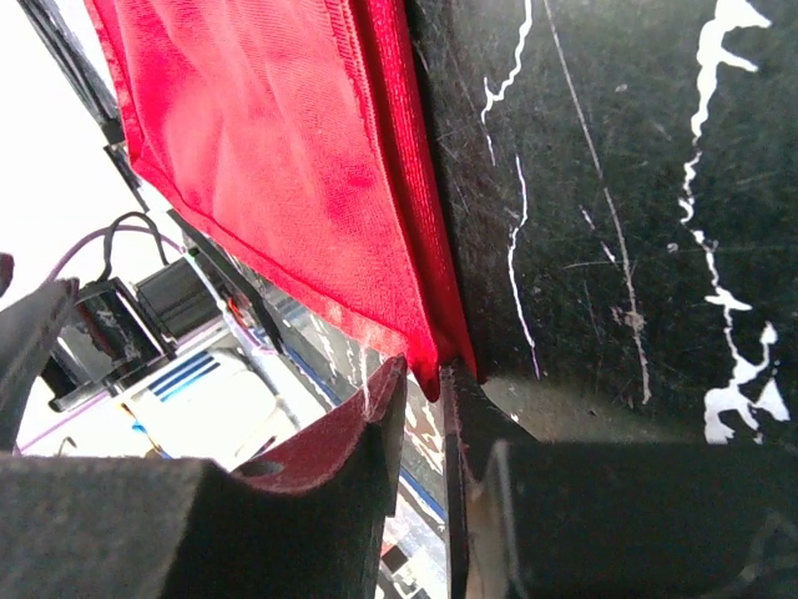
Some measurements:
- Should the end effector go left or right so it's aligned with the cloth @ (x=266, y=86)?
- Left
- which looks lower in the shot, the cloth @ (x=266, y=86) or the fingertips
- The fingertips
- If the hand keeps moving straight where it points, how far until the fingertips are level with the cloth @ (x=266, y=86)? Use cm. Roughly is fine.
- Roughly 5 cm
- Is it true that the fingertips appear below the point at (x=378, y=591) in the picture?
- No
